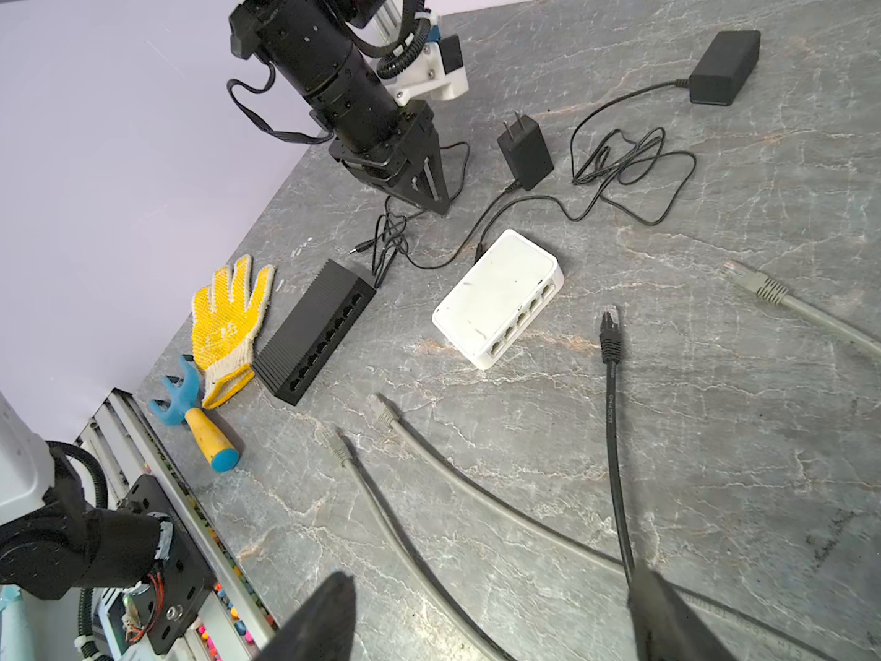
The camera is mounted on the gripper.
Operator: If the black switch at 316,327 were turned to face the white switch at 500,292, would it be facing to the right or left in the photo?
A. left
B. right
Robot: B. right
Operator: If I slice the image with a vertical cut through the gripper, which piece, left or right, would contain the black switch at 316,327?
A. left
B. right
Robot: A. left
